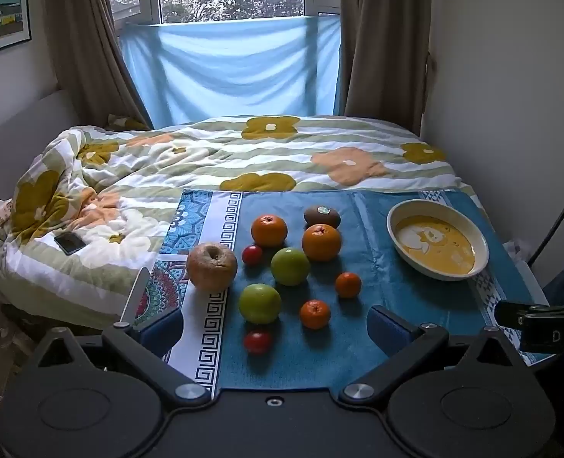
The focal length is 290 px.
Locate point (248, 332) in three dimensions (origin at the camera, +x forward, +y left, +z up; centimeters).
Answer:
(35.2, 4.3, -13.3)

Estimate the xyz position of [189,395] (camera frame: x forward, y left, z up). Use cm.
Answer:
(5.7, 2.2, -3.9)

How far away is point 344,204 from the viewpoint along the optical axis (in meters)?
0.56

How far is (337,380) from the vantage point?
29.8 cm

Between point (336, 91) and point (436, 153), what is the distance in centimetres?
79.1

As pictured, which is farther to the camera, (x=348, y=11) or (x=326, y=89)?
(x=326, y=89)

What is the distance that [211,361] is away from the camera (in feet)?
1.04

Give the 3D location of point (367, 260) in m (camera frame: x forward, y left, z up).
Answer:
(0.448, -0.138, -0.050)

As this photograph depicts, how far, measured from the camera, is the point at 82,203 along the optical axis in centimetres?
89.8

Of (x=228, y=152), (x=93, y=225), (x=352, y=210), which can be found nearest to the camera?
(x=352, y=210)

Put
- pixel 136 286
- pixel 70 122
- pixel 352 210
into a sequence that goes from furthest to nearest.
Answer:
pixel 70 122 > pixel 352 210 > pixel 136 286

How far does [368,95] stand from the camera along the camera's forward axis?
1.50m

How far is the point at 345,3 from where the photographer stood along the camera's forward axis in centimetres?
117.6

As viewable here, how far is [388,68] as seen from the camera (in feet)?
4.56

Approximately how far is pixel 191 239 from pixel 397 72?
1.56 metres

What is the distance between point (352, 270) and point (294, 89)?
1522 millimetres

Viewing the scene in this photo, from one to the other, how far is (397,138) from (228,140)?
32.11 inches

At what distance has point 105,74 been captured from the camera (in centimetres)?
130.7

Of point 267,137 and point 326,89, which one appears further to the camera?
point 326,89

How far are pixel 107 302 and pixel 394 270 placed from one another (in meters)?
0.69

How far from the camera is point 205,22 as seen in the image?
1.31 meters

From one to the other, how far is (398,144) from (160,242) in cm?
110.2

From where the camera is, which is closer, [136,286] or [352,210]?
[136,286]
